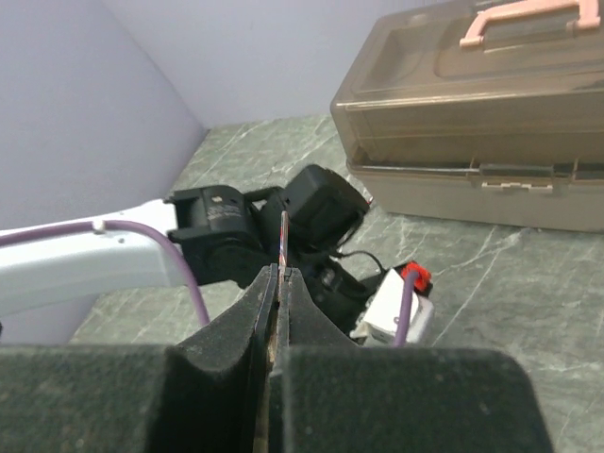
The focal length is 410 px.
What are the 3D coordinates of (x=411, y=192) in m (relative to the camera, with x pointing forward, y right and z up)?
(0.540, 0.143, 0.045)

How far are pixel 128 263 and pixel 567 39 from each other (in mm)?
436

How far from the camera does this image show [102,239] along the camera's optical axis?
12.00 inches

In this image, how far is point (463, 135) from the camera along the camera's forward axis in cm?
44.1

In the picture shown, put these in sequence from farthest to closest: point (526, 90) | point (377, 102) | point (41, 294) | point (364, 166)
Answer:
point (364, 166)
point (377, 102)
point (526, 90)
point (41, 294)

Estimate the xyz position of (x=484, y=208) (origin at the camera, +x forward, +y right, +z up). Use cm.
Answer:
(50.4, 22.4, 2.3)

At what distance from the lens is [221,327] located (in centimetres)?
8.8

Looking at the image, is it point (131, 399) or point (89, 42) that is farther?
point (89, 42)

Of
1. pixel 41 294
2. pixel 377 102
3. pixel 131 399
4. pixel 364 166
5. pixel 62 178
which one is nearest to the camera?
pixel 131 399

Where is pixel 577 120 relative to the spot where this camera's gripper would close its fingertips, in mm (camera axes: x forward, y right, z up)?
(221, 257, 114)

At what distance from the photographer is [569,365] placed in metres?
0.408

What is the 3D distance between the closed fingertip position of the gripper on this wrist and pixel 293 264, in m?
0.221

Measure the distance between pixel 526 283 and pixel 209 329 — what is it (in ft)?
1.565

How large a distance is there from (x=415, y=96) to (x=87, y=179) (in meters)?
0.696

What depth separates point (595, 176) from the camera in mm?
394

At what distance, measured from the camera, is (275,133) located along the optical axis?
0.898 m

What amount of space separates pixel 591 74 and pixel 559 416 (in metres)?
0.313

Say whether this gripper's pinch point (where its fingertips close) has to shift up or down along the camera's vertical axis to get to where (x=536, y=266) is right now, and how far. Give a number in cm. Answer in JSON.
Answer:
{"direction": "down", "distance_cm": 2.9}

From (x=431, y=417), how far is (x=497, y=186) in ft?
1.524

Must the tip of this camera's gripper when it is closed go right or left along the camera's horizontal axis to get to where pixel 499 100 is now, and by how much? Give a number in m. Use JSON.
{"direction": "right", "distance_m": 0.195}

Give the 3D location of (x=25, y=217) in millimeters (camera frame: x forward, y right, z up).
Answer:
(750, -517, 17)

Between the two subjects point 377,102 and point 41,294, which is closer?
point 41,294

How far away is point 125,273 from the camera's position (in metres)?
0.315

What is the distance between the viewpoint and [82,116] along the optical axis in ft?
2.694

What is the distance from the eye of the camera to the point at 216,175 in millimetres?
909

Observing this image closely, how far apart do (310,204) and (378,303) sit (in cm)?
9.8
